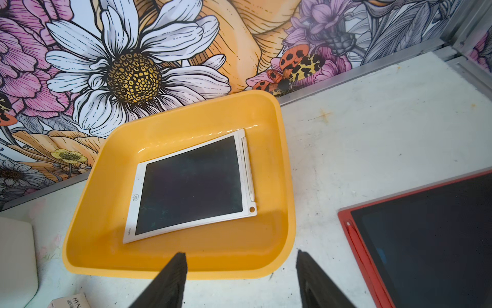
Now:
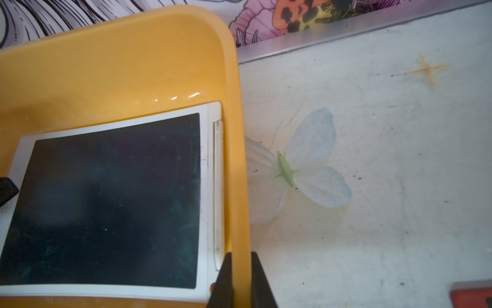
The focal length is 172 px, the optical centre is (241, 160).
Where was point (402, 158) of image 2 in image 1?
[314, 157]
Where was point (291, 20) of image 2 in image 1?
hidden
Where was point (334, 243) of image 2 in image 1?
hidden
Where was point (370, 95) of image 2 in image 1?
[299, 130]
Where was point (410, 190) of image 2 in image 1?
[319, 171]
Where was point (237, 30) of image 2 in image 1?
hidden
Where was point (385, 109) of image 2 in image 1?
[306, 136]
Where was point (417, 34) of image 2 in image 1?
[319, 99]
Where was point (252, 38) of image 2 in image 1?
hidden
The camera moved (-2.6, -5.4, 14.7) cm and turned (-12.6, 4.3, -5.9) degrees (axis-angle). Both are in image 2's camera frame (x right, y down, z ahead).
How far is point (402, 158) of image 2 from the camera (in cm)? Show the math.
Same point in image 1: (314, 157)
Lens distortion: small
With the camera's turn undone = (314, 157) rotated by (12.6, -4.3, 5.9) degrees = (303, 126)
Disparity in x = 303 - 402 = -99 px
Pixels from centre = 303 - 241 = 62 px
Depth = (focal length * move right - pixels from centre * move ahead) / disparity = (172 * (-2.6) - 62 * 14.7) / (-99) = (-447.2 - 911.4) / (-99) = -1358.6 / (-99) = 13.7 cm
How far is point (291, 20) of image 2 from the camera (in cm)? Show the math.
Same point in image 1: hidden, so can't triangulate
Estimated depth: about 19.7 cm
